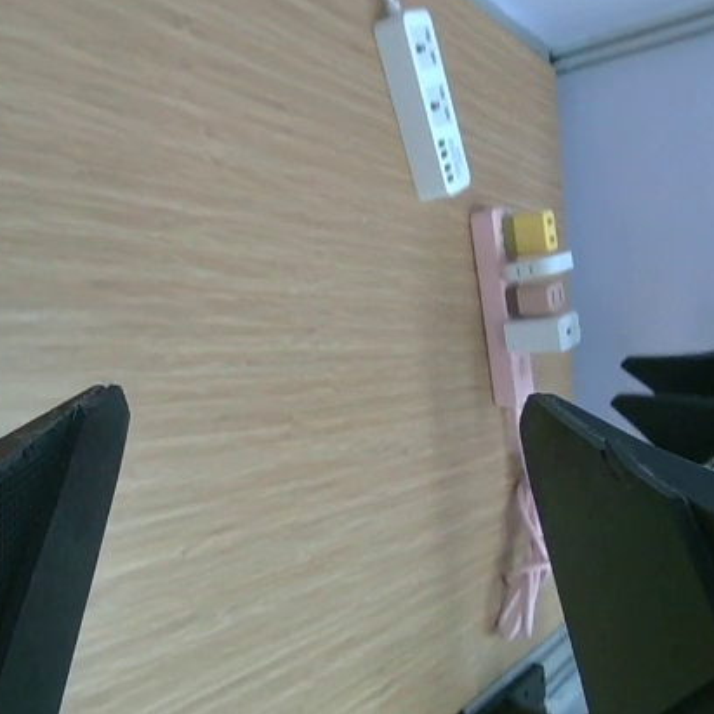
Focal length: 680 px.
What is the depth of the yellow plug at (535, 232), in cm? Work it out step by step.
Physical size ≈ 5.1 cm
Endpoints: (504, 237), (557, 230)
Size in pixels = √((557 − 504)² + (237 − 230)²) = 53 px
Depth = focal length × physical size ÷ size in pixels = 680 × 5.1 ÷ 53 = 65.4 cm
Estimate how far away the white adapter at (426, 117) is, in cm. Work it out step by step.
Physical size ≈ 15.6 cm
Endpoints: (400, 13), (446, 197)
Size in pixels = √((446 − 400)² + (197 − 13)²) = 190 px
Depth = focal length × physical size ÷ size in pixels = 680 × 15.6 ÷ 190 = 55.8 cm
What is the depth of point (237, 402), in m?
0.433
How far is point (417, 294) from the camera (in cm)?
60.4
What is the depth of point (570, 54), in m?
0.916
